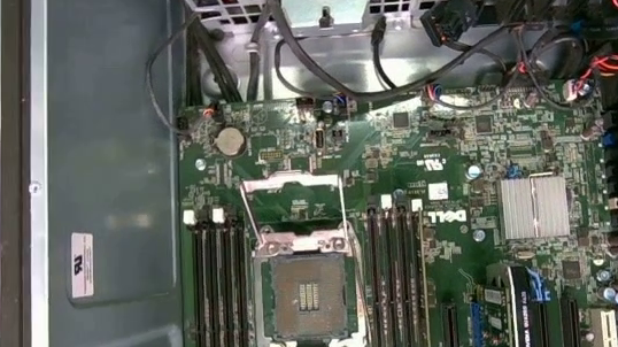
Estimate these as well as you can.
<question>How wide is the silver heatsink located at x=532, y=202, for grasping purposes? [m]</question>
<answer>Approx. 0.045 meters.</answer>
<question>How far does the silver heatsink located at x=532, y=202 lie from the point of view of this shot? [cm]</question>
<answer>Approx. 30.9 centimeters.</answer>
